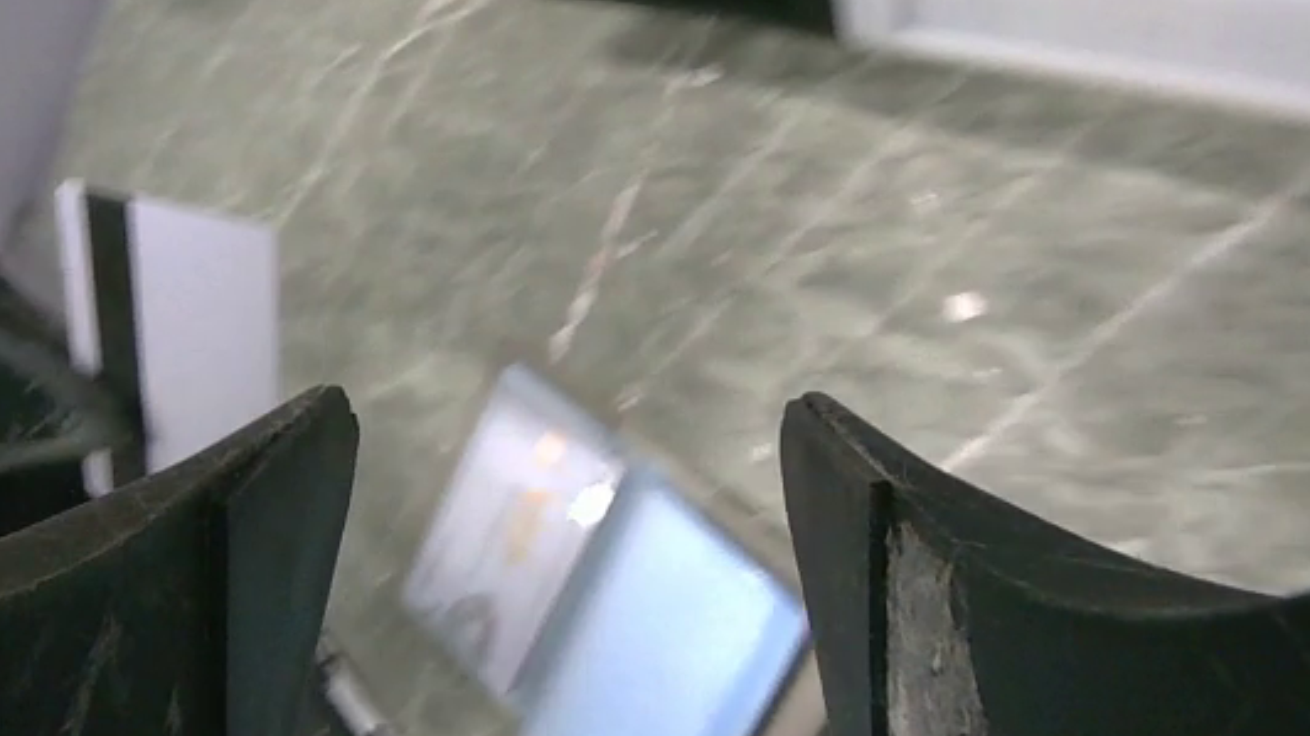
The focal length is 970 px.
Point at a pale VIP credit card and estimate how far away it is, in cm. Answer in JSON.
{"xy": [540, 473], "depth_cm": 31.0}
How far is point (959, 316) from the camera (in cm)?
24.0
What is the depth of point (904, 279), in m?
0.251
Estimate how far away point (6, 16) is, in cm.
63.0
